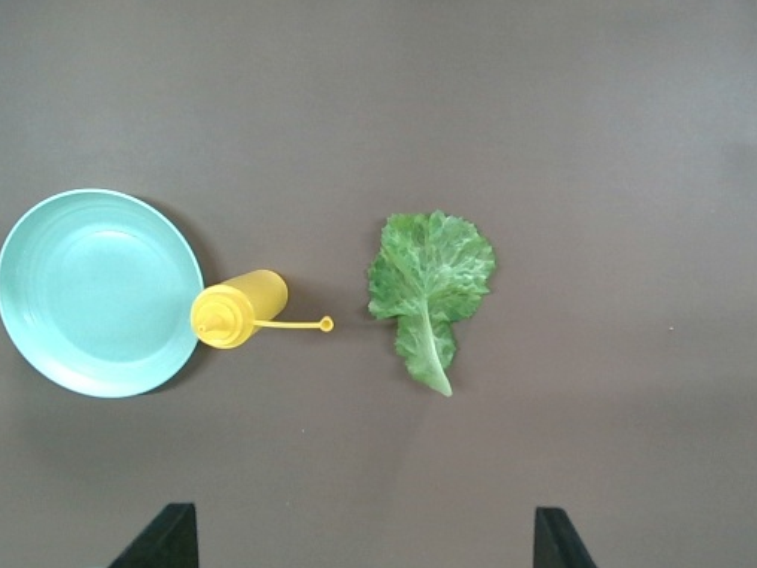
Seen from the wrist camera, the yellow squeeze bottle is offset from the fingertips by 5 inches to the left.
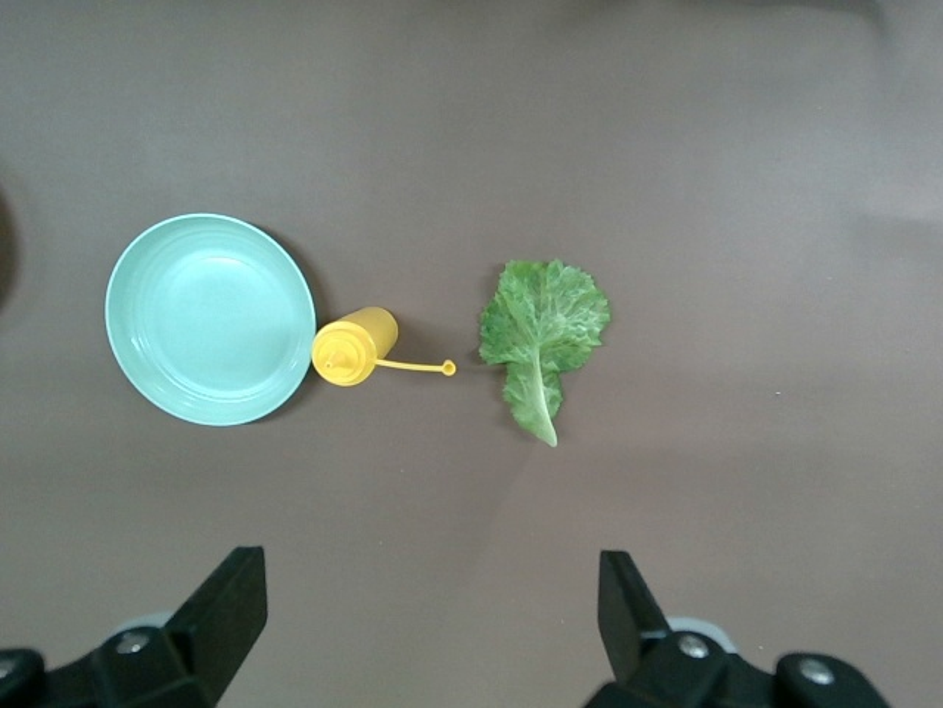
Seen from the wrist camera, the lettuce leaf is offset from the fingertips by 3 inches to the right.
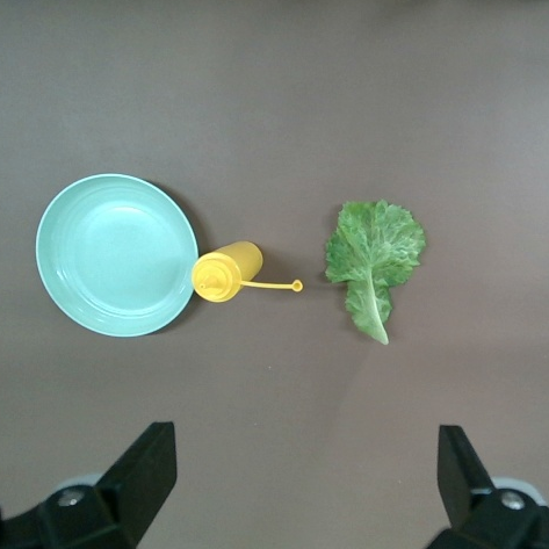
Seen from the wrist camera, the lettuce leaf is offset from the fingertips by 2 inches to the right.
